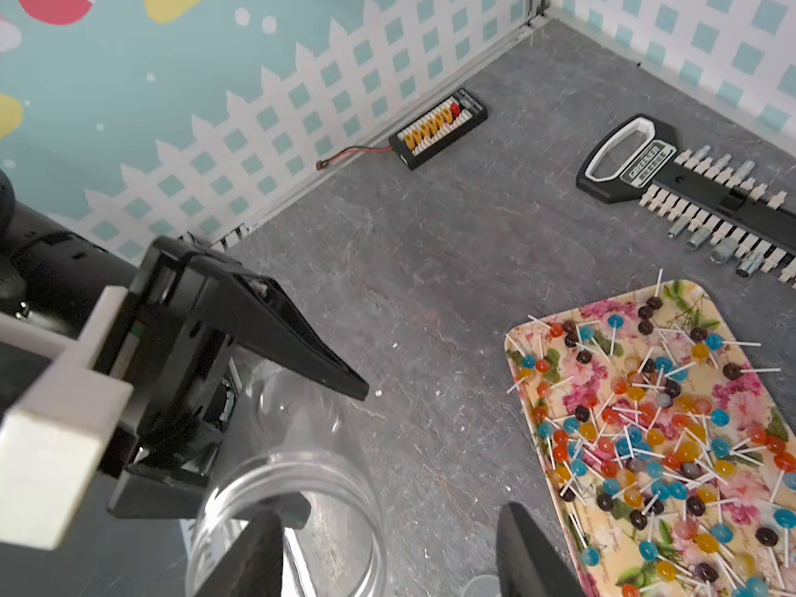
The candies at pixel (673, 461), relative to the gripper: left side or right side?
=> right
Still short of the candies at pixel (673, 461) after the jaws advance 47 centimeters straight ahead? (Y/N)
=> N
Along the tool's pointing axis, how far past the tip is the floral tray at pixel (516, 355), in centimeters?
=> 34.7 centimeters
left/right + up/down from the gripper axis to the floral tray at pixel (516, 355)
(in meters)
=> 0.148 meters to the right, 0.179 meters down
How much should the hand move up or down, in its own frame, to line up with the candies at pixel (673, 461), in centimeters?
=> 21.1 centimeters down
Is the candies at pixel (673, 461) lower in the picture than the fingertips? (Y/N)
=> N
